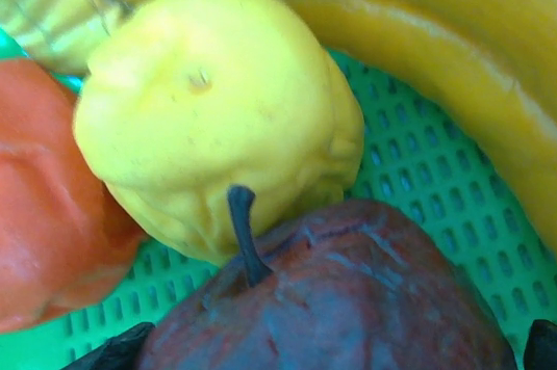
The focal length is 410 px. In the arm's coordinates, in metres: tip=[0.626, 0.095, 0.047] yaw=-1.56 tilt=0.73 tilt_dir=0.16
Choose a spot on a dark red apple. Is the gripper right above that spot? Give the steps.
Dark red apple: at (331, 341)
Where the gripper would land: (343, 344)
Gap right in the image ≈ 0.002 m
Gap up in the image ≈ 0.003 m
Image right, in the arm's axes = (cos(yaw), sin(yaw)) = (cos(-1.56), sin(-1.56)) = (0.011, -1.000)
Image up, in the arm's axes = (-sin(yaw), cos(yaw)) = (1.000, 0.011)
Move = gap right · image right + gap up · image up = 0.002 · (0.011, -1.000) + 0.003 · (1.000, 0.011) = (0.003, -0.002) m
Target = tip + move = (0.626, 0.095) + (0.003, -0.002) = (0.629, 0.093) m
Distance to move = √(0.003² + (-0.002)²) = 0.004 m
Lined up (within 0.02 m)? 0.004 < 0.02, so yes
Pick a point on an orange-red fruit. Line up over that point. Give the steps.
Orange-red fruit: at (40, 216)
Where the gripper would land: (343, 344)
Gap right in the image ≈ -0.066 m
Gap up in the image ≈ 0.028 m
Image right, in the arm's axes = (cos(yaw), sin(yaw)) = (cos(-1.56), sin(-1.56)) = (0.011, -1.000)
Image up, in the arm's axes = (-sin(yaw), cos(yaw)) = (1.000, 0.011)
Move = gap right · image right + gap up · image up = -0.066 · (0.011, -1.000) + 0.028 · (1.000, 0.011) = (0.027, 0.066) m
Target = tip + move = (0.626, 0.095) + (0.027, 0.066) = (0.653, 0.161) m
Distance to move = √(0.027² + 0.066²) = 0.071 m
Already lined up (within 0.02 m)? 0.071 ≥ 0.02, so no
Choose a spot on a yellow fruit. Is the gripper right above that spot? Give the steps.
Yellow fruit: at (217, 112)
Where the gripper would land: (343, 344)
Gap right in the image ≈ -0.022 m
Gap up in the image ≈ 0.046 m
Image right, in the arm's axes = (cos(yaw), sin(yaw)) = (cos(-1.56), sin(-1.56)) = (0.011, -1.000)
Image up, in the arm's axes = (-sin(yaw), cos(yaw)) = (1.000, 0.011)
Move = gap right · image right + gap up · image up = -0.022 · (0.011, -1.000) + 0.046 · (1.000, 0.011) = (0.046, 0.023) m
Target = tip + move = (0.626, 0.095) + (0.046, 0.023) = (0.672, 0.118) m
Distance to move = √(0.046² + 0.023²) = 0.051 m
Lined up (within 0.02 m)? 0.051 ≥ 0.02, so no
